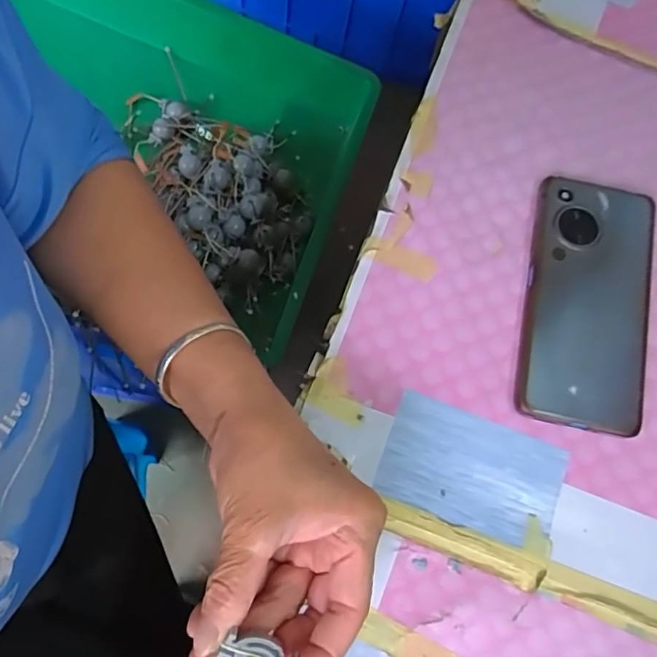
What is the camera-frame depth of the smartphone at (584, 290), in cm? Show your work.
Edges: (604, 185), (574, 427)
Real span across the view ≈ 15.8 cm
Span in pixels = √((604 - 574)² + (427 - 185)²) = 244 px
Focal length ≈ 540 px
Depth = focal length × real span / span in pixels = 540 × 15.8 / 244 = 35.0 cm
